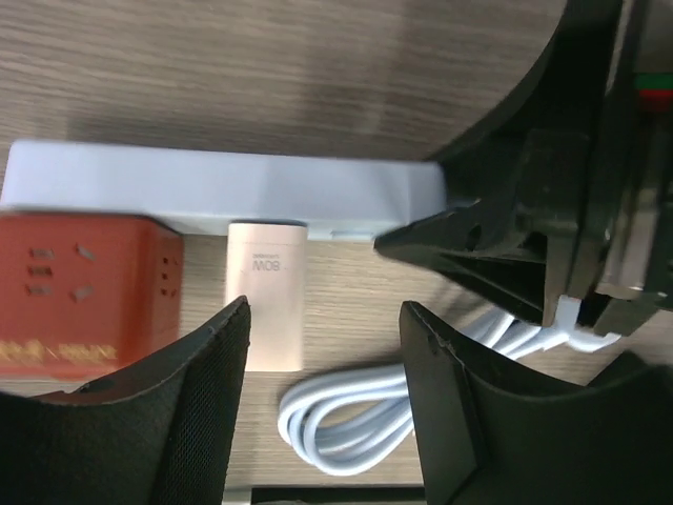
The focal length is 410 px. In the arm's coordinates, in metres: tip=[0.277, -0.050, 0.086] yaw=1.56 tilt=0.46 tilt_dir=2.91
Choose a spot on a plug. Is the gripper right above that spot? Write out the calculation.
Plug: pixel (268, 289)
Where the gripper would land: (313, 230)
Error right in the image ≈ -0.022 m
Error up in the image ≈ 0.003 m
Image right, in the arm's axes = (cos(yaw), sin(yaw)) = (cos(1.56), sin(1.56)) = (0.011, 1.000)
Image up, in the arm's axes = (-sin(yaw), cos(yaw)) = (-1.000, 0.011)
Move = error right * image right + error up * image up = -0.022 * (0.011, 1.000) + 0.003 * (-1.000, 0.011) = (-0.003, -0.022) m
Goal = tip + move = (0.277, -0.050) + (-0.003, -0.022) = (0.274, -0.072) m
Distance to move = sqrt((-0.003)^2 + (-0.022)^2) = 0.022 m
Lined up (within 0.02 m)? 0.022 >= 0.02, so no
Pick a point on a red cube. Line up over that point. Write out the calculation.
Red cube: pixel (85, 296)
Where the gripper would land: (313, 230)
Error right in the image ≈ -0.082 m
Error up in the image ≈ 0.008 m (measured in the arm's xy plane; from this camera angle, the point appears below the landing spot)
Image right, in the arm's axes = (cos(yaw), sin(yaw)) = (cos(1.56), sin(1.56)) = (0.011, 1.000)
Image up, in the arm's axes = (-sin(yaw), cos(yaw)) = (-1.000, 0.011)
Move = error right * image right + error up * image up = -0.082 * (0.011, 1.000) + 0.008 * (-1.000, 0.011) = (-0.009, -0.082) m
Goal = tip + move = (0.277, -0.050) + (-0.009, -0.082) = (0.268, -0.132) m
Distance to move = sqrt((-0.009)^2 + (-0.082)^2) = 0.082 m
Lined up to begin with (within 0.02 m)? 0.082 >= 0.02, so no
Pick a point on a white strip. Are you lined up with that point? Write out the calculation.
White strip: pixel (222, 184)
Where the gripper would land: (313, 230)
Error right in the image ≈ -0.037 m
Error up in the image ≈ 0.039 m
Image right, in the arm's axes = (cos(yaw), sin(yaw)) = (cos(1.56), sin(1.56)) = (0.011, 1.000)
Image up, in the arm's axes = (-sin(yaw), cos(yaw)) = (-1.000, 0.011)
Move = error right * image right + error up * image up = -0.037 * (0.011, 1.000) + 0.039 * (-1.000, 0.011) = (-0.039, -0.037) m
Goal = tip + move = (0.277, -0.050) + (-0.039, -0.037) = (0.238, -0.087) m
Distance to move = sqrt((-0.039)^2 + (-0.037)^2) = 0.054 m
Lined up (within 0.02 m)? 0.054 >= 0.02, so no
